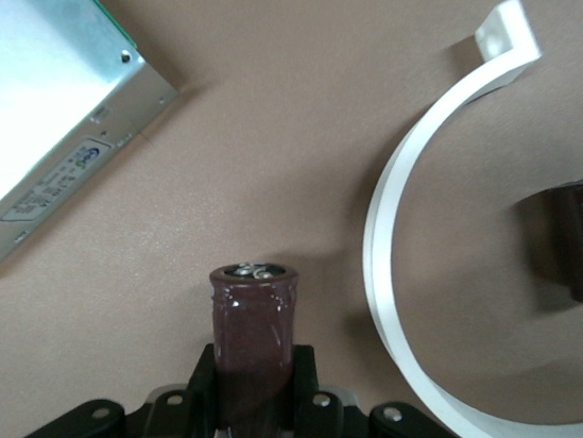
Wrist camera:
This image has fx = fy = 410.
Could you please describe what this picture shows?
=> A black gripper holds a dark-brown cylindrical capacitor above a tan surface, with a silver metal box at the upper left, a curved white piece on the right and part of a dark object at the right edge.
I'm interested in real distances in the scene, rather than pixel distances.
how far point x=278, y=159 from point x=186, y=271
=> Roughly 6.4 cm.
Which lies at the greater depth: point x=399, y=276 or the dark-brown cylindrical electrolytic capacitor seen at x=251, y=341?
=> Point x=399, y=276.
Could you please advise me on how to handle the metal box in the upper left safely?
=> Lift it with both hands by its sides, taking care around the metal edges and making sure it is unplugged from any power.
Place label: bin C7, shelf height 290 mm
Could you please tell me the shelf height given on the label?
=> 290 mm
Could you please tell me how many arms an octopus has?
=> Eight arms
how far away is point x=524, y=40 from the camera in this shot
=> Roughly 15.1 cm.
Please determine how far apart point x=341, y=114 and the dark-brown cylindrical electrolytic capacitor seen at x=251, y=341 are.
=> Roughly 10.3 cm.
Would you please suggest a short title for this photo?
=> Electronic Parts and a White Arc on a Tan Surface.
